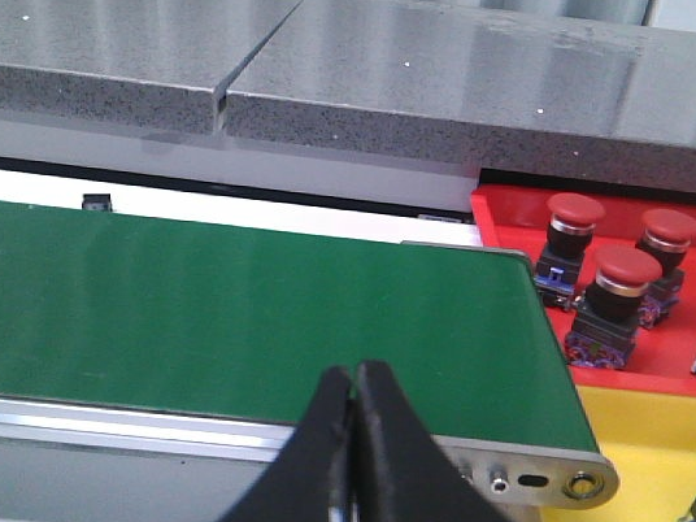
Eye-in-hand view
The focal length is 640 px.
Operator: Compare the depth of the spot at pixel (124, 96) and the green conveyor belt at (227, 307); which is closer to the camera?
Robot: Of the spot at pixel (124, 96) and the green conveyor belt at (227, 307), the camera is closer to the green conveyor belt at (227, 307).
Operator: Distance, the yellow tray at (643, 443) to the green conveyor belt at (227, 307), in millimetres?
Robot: The actual distance between the yellow tray at (643, 443) and the green conveyor belt at (227, 307) is close to 232 mm.
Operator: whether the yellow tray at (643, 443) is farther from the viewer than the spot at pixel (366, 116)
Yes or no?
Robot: No
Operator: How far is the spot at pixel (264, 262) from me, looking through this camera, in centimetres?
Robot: The spot at pixel (264, 262) lies at roughly 34.4 cm from the camera.
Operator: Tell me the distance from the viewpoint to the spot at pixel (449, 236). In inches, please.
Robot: The spot at pixel (449, 236) appears at a camera distance of 21.0 in.
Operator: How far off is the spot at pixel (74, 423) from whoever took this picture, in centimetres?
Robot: The spot at pixel (74, 423) sits 24.9 cm from the camera.
